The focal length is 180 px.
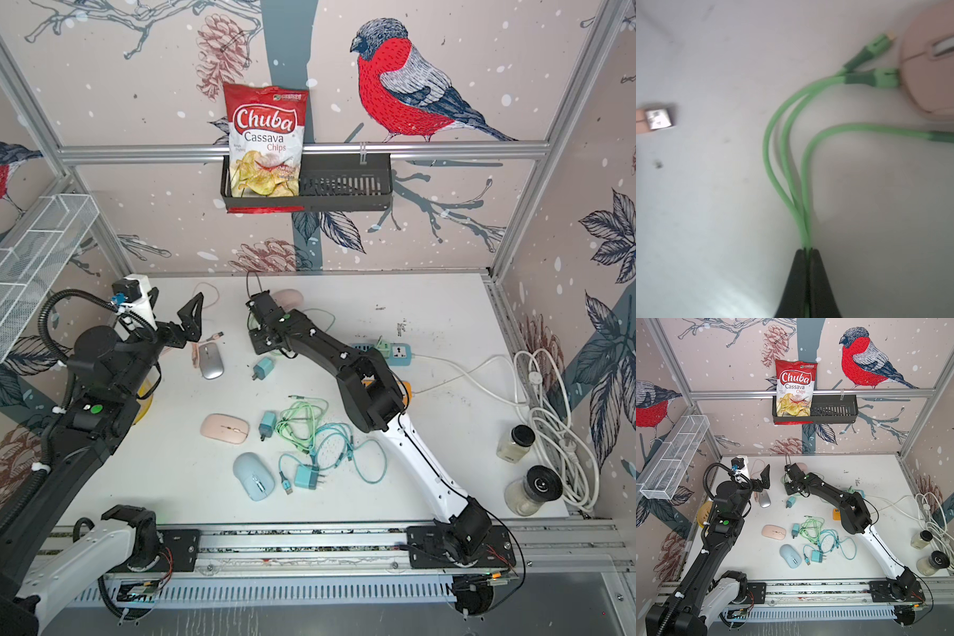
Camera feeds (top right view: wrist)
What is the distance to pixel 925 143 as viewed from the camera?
0.312 ft

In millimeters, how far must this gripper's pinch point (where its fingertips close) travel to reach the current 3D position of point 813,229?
14

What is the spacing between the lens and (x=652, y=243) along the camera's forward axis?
113mm

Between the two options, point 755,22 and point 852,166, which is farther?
point 755,22

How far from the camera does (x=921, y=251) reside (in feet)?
0.29

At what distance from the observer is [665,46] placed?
0.436ft

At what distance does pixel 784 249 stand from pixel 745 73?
4.12 inches

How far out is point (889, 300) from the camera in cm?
9.0

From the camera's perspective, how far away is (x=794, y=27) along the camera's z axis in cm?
11.9

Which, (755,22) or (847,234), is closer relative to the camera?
(847,234)

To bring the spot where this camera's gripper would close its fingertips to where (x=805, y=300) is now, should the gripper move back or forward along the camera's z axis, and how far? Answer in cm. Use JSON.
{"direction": "back", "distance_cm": 2.0}

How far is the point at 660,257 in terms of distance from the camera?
0.11m

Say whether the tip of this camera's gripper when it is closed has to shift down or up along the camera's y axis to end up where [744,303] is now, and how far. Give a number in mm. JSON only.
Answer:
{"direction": "down", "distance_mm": 24}

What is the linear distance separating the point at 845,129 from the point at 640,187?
0.13 metres

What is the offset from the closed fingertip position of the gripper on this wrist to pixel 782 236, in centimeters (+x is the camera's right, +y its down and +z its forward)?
(-1.4, -0.9, 0.7)

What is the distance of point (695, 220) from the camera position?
111mm

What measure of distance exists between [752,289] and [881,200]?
8.5 centimetres

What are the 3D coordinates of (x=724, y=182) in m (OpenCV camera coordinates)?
(-0.042, 0.013, 0.111)

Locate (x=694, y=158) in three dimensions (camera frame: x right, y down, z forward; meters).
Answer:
(-0.062, 0.000, 0.116)

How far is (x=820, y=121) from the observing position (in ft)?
0.35

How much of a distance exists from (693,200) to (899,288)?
0.405 ft

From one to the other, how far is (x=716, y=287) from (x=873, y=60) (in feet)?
0.51

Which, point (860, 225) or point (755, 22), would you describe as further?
point (755, 22)

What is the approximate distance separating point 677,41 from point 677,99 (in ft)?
0.14

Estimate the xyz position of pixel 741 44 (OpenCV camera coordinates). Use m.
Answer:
(-0.036, -0.072, 0.123)
